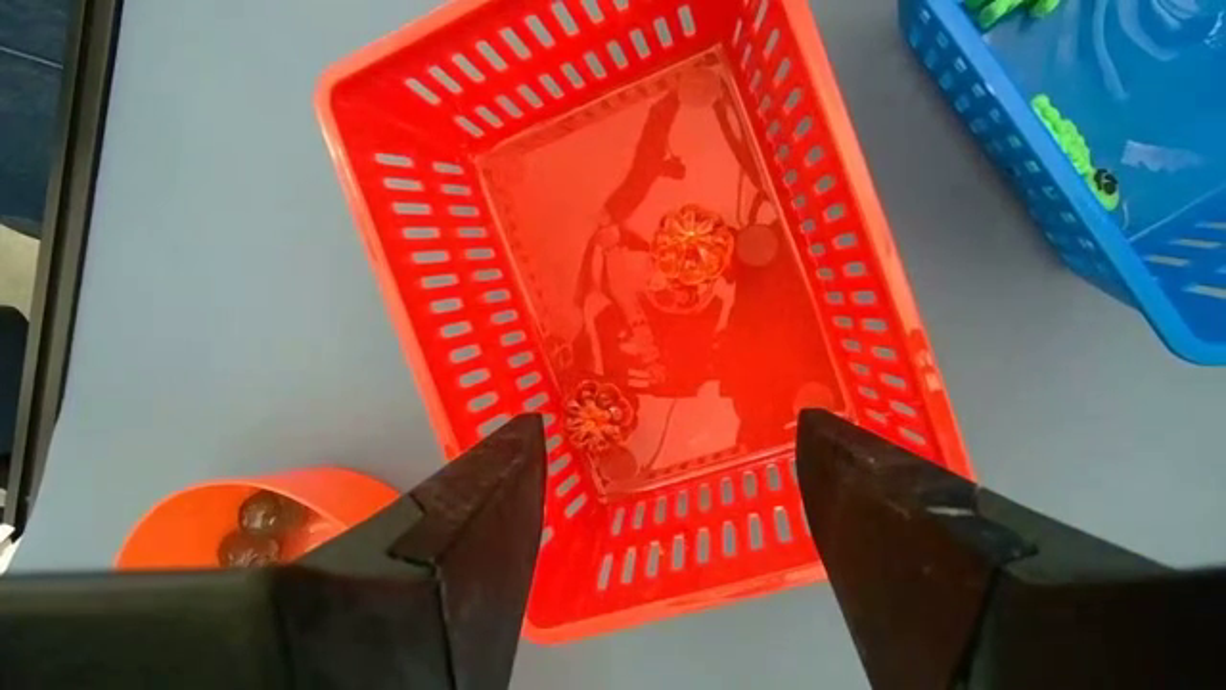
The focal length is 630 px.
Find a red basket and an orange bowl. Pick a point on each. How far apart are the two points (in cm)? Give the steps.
Red basket: at (539, 121), depth: about 19.5 cm
Orange bowl: at (181, 529), depth: about 20.9 cm
Difference across the image: about 18.1 cm
Depth difference = 20.9 - 19.5 = 1.4 cm
Straight-line distance = sqrt(difference across the image^2 + depth difference^2) = sqrt(18.1^2 + 1.4^2) = 18.2 cm
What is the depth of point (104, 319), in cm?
25.0
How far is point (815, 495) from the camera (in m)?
0.098
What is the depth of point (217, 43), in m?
0.224
